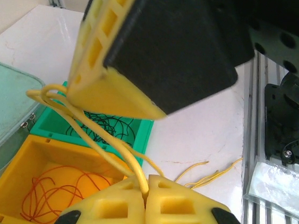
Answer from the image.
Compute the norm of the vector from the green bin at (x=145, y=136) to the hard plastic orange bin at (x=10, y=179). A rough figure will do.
21 centimetres.
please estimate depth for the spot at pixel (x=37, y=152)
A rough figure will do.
33 centimetres.
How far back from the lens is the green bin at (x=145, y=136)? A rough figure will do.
38 centimetres.
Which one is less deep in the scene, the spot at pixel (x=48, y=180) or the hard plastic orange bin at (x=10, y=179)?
The hard plastic orange bin at (x=10, y=179).
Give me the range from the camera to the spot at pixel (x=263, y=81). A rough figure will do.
53 centimetres.
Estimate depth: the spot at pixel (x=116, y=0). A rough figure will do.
7 centimetres.
